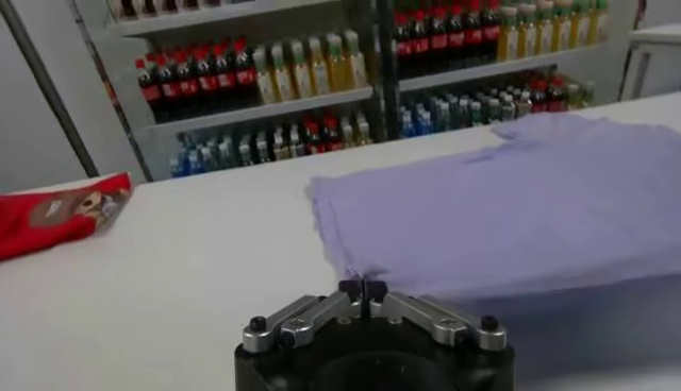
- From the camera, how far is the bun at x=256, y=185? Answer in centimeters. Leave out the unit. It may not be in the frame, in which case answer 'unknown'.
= unknown
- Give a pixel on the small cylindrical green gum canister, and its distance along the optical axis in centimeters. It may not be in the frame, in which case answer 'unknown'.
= unknown
- What is the Euclidean distance between the purple cloth at x=500, y=201 and the point at x=45, y=81? Answer in centimeters. Leave out the unit. It may not be in the frame, in which case answer 'unknown'.
= 227.0
- the depth at the point at x=540, y=40? Answer in centimeters. Leave out the unit.
= 139.8
